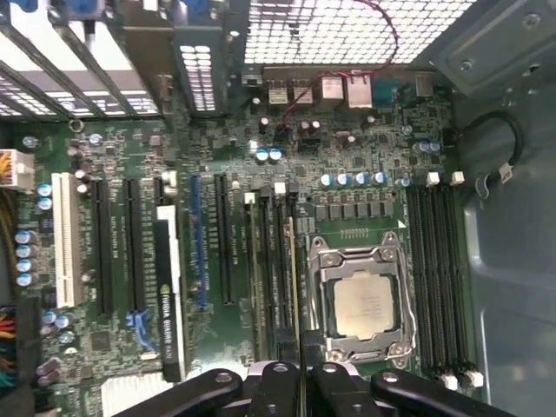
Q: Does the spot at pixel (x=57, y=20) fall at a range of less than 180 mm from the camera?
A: Yep.
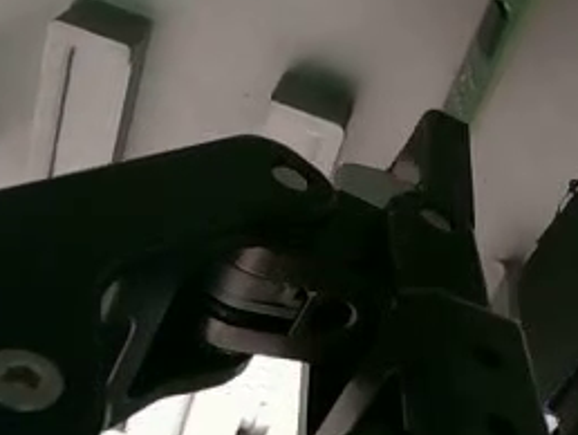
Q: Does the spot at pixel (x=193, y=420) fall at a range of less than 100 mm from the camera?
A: Nope.
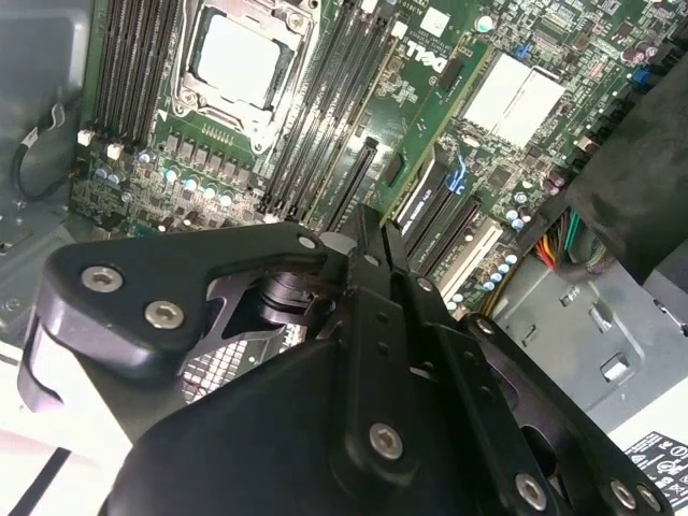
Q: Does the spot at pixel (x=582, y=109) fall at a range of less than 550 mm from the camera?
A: Yep.
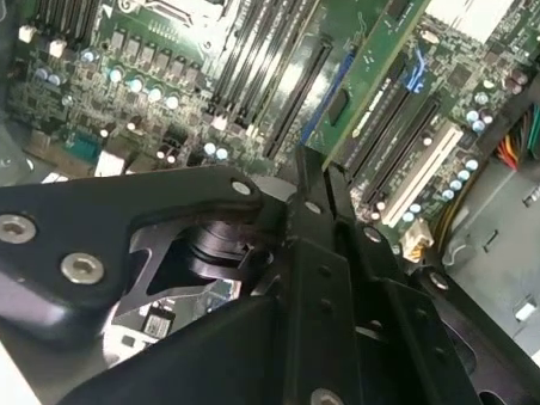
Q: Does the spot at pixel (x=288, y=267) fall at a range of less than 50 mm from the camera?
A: Nope.
